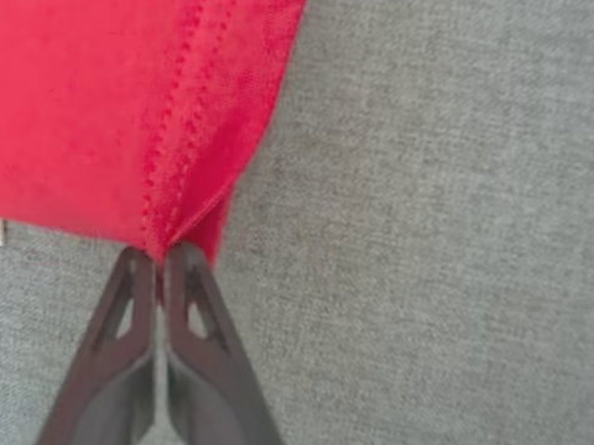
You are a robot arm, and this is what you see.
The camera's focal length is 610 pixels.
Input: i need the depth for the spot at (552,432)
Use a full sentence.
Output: In camera coordinates, the spot at (552,432) has a depth of 0.119 metres.
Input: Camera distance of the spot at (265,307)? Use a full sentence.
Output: The z-distance from the camera to the spot at (265,307) is 0.114 metres.
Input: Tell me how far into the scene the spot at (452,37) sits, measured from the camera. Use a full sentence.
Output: The picture puts the spot at (452,37) at a depth of 0.112 metres.
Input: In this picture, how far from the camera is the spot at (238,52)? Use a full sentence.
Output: The distance from the camera to the spot at (238,52) is 0.108 metres.
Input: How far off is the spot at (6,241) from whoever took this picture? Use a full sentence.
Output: The spot at (6,241) appears at a camera distance of 0.114 metres.
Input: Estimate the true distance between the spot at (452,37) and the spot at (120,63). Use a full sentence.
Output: Measured in 3D, the distance from the spot at (452,37) to the spot at (120,63) is 0.060 metres.
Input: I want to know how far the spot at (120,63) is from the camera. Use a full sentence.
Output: The spot at (120,63) lies at roughly 0.108 metres from the camera.
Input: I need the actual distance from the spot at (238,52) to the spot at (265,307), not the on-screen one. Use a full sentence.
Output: A straight line from the spot at (238,52) to the spot at (265,307) would be 0.047 metres long.
